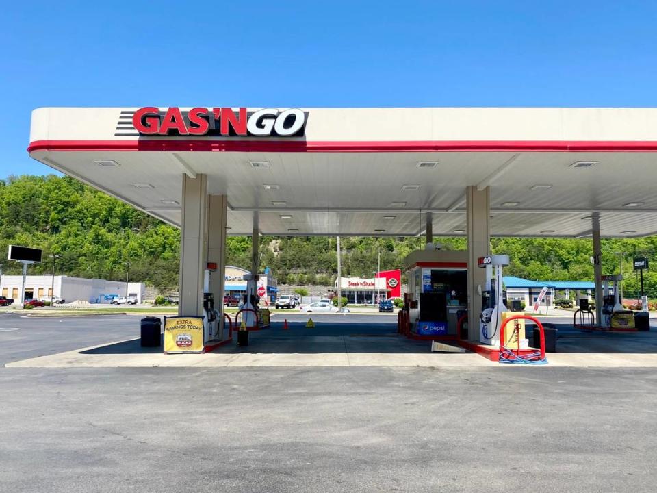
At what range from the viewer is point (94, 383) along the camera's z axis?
1119cm

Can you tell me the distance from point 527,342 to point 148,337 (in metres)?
12.1

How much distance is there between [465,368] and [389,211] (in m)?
12.0

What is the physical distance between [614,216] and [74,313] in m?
42.8

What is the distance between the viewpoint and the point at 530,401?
9.30 m

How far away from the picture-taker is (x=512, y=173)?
16.6 metres

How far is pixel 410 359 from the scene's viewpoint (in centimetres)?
1529

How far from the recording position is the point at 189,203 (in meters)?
17.0

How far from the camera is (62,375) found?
12.2m

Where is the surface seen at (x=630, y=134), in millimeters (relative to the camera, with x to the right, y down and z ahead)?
(7590, -2811, 13453)

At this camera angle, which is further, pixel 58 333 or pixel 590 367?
pixel 58 333

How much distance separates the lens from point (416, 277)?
22.5m

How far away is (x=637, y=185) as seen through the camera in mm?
18359

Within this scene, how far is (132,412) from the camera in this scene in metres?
8.34

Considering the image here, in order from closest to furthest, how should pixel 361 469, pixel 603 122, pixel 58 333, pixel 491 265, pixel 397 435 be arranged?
pixel 361 469, pixel 397 435, pixel 603 122, pixel 491 265, pixel 58 333

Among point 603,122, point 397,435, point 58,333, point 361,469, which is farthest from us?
point 58,333

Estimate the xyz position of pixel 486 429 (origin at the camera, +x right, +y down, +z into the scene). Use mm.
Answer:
(2156, 2502, 7320)

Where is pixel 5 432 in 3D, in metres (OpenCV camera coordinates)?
(-4.28, 2.46, 7.10)

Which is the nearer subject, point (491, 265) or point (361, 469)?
point (361, 469)

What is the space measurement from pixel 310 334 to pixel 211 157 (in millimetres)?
11362

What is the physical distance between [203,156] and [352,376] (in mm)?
7385

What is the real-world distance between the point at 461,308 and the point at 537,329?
13.7ft

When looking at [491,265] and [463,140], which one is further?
[491,265]
